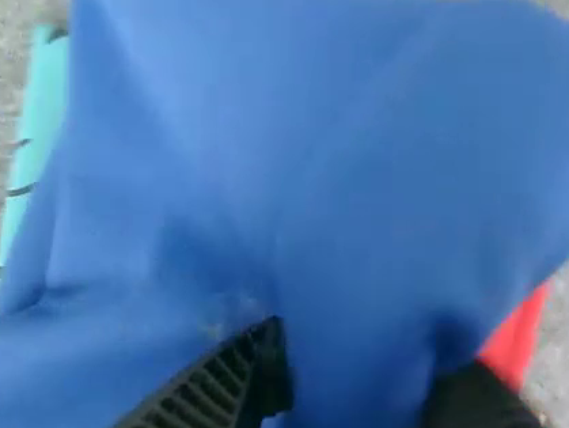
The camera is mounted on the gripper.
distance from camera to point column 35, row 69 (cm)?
19.6

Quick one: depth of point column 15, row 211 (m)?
0.189

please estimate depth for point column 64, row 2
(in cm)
21.0

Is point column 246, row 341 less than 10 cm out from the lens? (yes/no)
no

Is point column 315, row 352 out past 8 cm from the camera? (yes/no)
yes

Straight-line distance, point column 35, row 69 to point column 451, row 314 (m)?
0.147

